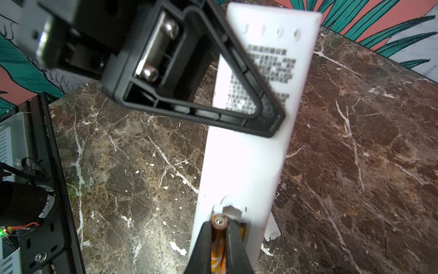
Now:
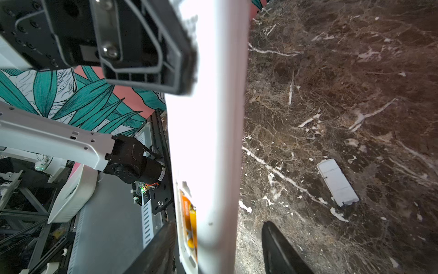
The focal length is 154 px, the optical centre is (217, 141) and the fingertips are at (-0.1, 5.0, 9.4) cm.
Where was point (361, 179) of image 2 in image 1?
[282, 214]
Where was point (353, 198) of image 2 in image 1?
[276, 232]
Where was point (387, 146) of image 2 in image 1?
[299, 186]
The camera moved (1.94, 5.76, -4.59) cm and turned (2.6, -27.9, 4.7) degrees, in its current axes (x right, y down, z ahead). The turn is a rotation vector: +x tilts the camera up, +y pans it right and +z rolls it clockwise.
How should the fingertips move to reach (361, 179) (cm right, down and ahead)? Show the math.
In image 1: (282, 214)
Lens distortion: small
Corrected for the turn = (282, 214) rotated by (-2.6, 27.9, -4.7) degrees = (422, 248)
Disparity in y = 248 - 179 = 69 px
Pixels from centre = 248 - 141 = 107 px
Depth = (focal length · move down - pixels from centre · move ahead) / disparity = (154 · 5.76 - 107 · (-4.59)) / 69 = (887.04 - (-491.13)) / 69 = 1378.17 / 69 = 20.0 cm
Right of the camera ≈ 18.8 cm
Down from the camera ≈ 4.6 cm
Offset = (right, down, depth) - fingertips = (18.8, 4.6, 20.0) - (-0.1, 5.0, 9.4) = (18.9, -0.4, 10.6) cm
Between the fingers? no
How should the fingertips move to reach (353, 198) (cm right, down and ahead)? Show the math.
In image 1: (276, 232)
Lens distortion: small
Corrected for the turn = (276, 232) rotated by (-2.6, 27.9, -4.7) degrees = (412, 274)
Disparity in y = 274 - 198 = 76 px
Pixels from centre = 274 - 141 = 133 px
Depth = (focal length · move down - pixels from centre · move ahead) / disparity = (154 · 5.76 - 133 · (-4.59)) / 76 = (887.04 - (-610.47)) / 76 = 1497.51 / 76 = 19.7 cm
Right of the camera ≈ 17.5 cm
Down from the camera ≈ 6.8 cm
Offset = (right, down, depth) - fingertips = (17.5, 6.8, 19.7) - (-0.1, 5.0, 9.4) = (17.6, 1.8, 10.3) cm
Between the fingers? no
